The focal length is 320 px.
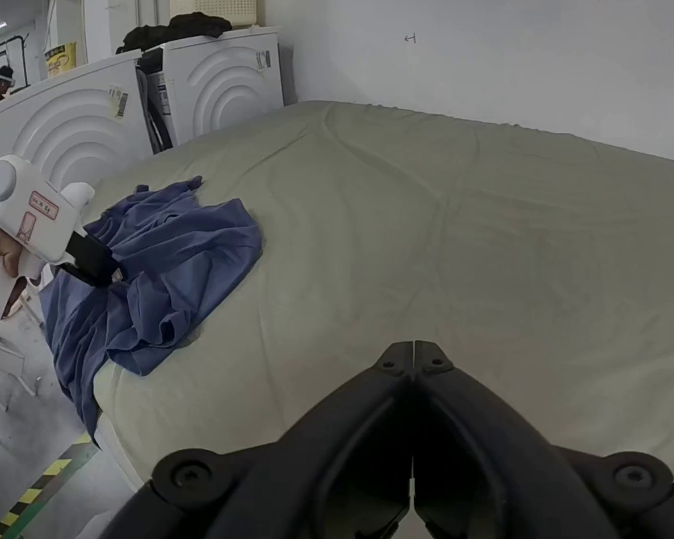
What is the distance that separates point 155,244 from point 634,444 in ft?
1.986

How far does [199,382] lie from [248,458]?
259mm

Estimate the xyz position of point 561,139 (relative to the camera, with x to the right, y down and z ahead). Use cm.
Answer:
(61.4, -34.7, 68.3)

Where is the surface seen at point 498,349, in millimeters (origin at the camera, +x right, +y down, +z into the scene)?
(143, 79, 267)

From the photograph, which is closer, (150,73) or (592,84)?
(592,84)

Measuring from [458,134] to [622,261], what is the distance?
57.2cm

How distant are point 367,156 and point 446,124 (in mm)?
352

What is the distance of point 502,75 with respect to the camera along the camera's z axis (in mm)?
816

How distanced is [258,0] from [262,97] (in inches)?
23.93

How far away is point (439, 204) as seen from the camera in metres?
0.467

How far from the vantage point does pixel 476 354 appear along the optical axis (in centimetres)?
26.8

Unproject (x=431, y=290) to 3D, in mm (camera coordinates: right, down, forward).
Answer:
(100, 25, 338)

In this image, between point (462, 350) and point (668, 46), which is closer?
point (462, 350)

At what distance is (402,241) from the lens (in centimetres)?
41.0

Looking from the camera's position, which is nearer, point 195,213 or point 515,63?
point 195,213

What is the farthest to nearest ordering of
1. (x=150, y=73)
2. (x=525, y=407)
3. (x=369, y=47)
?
(x=369, y=47) → (x=150, y=73) → (x=525, y=407)

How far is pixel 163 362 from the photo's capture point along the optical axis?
314 millimetres

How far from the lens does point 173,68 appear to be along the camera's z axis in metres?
0.874

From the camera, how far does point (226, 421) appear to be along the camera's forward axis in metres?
0.259

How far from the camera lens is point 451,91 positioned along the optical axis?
0.963 metres

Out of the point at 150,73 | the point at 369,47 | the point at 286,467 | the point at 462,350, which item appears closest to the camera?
the point at 286,467

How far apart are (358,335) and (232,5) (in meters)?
1.515

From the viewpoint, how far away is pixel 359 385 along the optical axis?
0.089 metres
